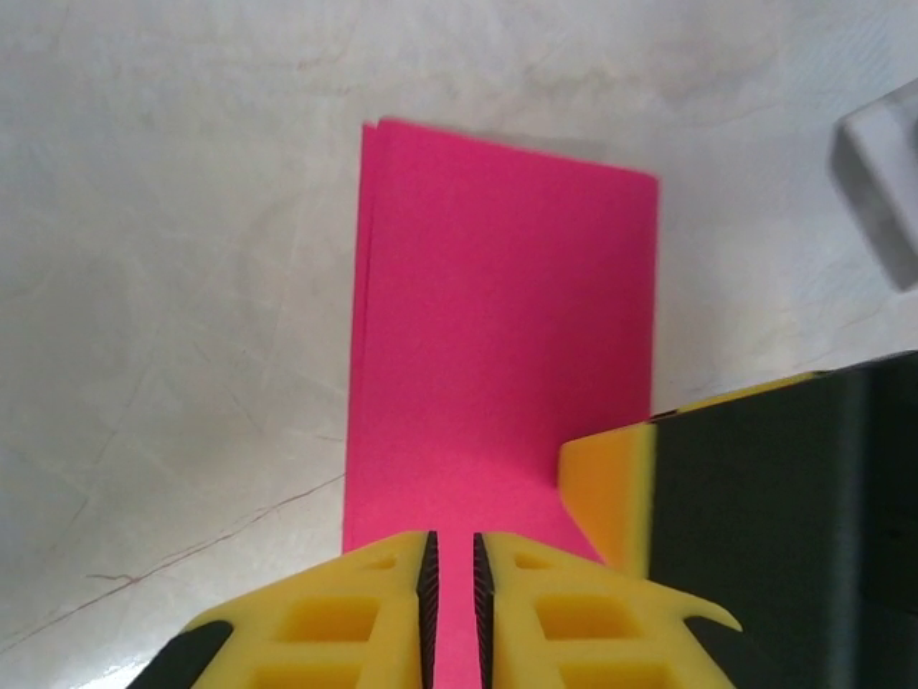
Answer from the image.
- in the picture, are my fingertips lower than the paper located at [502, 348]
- Yes.
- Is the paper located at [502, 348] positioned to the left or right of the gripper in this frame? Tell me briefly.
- Should be right.
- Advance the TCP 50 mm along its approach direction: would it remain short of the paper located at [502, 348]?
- yes
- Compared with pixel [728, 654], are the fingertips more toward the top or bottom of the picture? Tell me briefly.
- The fingertips are closer to the top edge than pixel [728, 654].
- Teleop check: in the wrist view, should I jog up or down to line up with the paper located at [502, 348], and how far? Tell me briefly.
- 5 mm up relative to the gripper axis.
